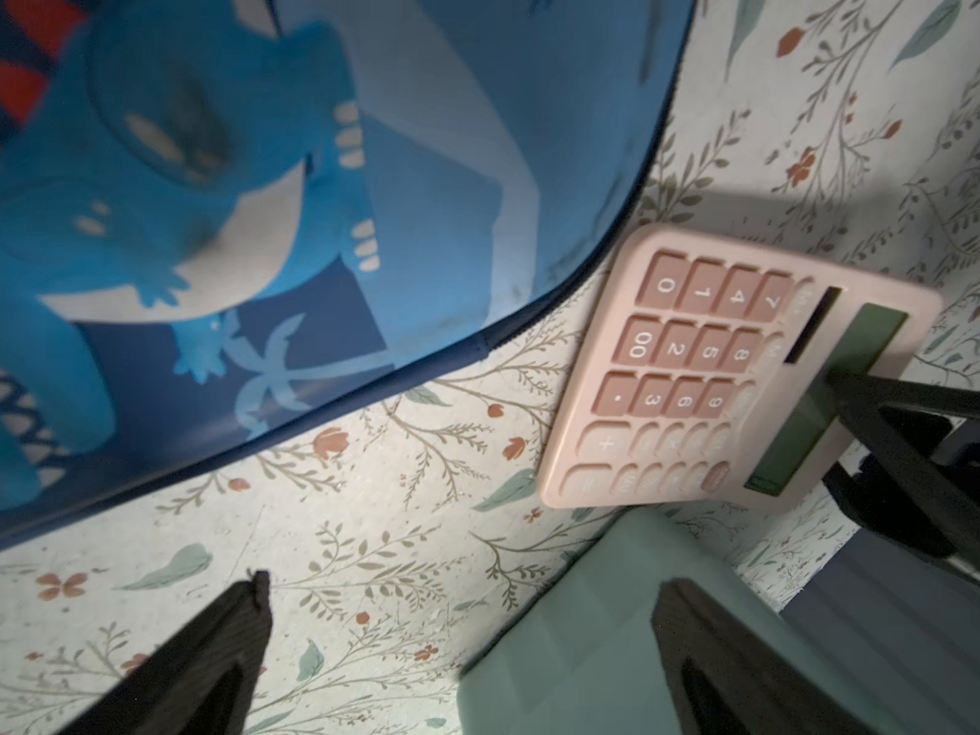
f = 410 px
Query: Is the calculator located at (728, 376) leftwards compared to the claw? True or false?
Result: False
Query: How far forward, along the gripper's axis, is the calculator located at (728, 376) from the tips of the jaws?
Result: Approx. 0.083 metres
